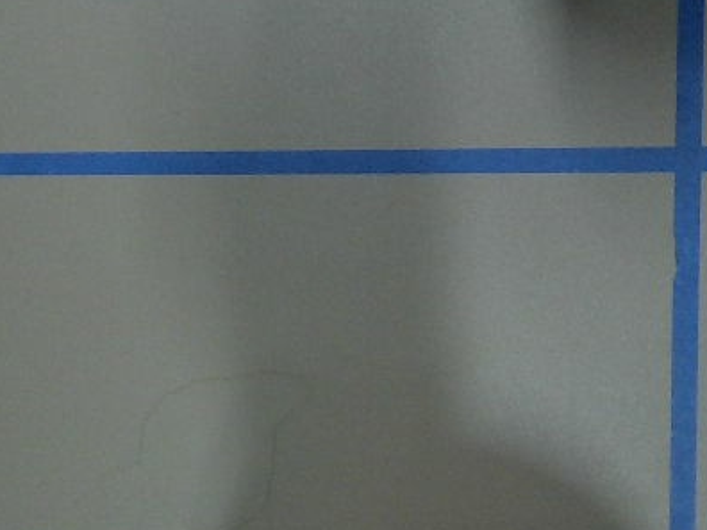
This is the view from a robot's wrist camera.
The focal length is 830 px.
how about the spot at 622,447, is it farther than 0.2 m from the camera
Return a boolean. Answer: true
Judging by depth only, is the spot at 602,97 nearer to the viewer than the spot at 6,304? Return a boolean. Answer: true
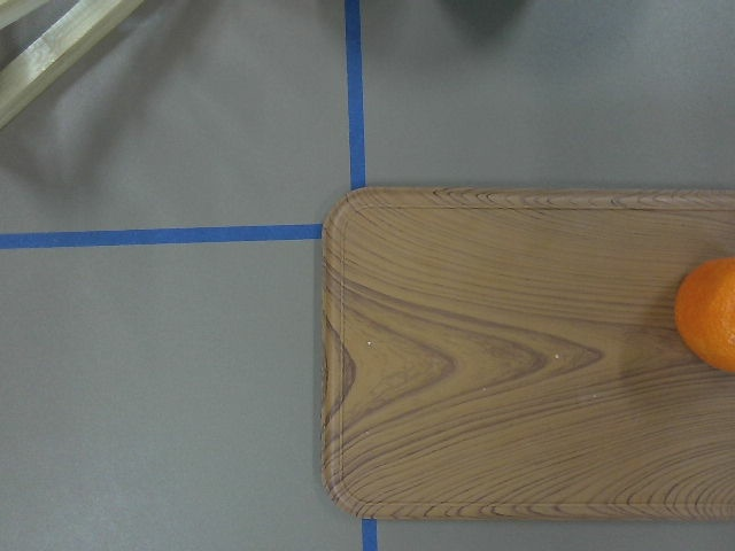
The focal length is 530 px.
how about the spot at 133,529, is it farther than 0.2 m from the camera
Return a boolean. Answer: true
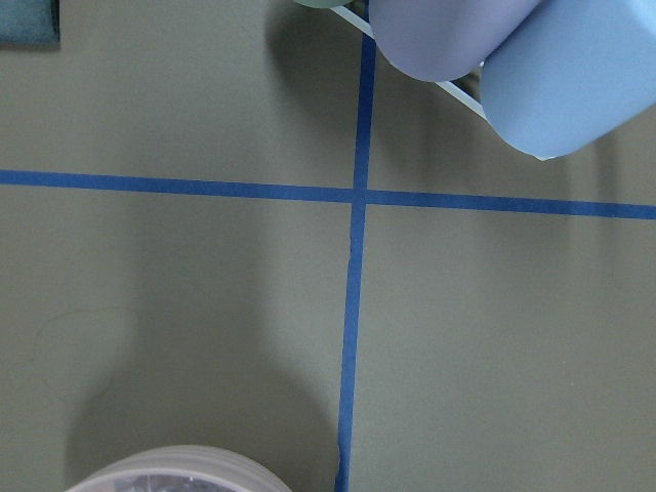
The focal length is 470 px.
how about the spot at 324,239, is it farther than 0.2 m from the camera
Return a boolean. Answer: true
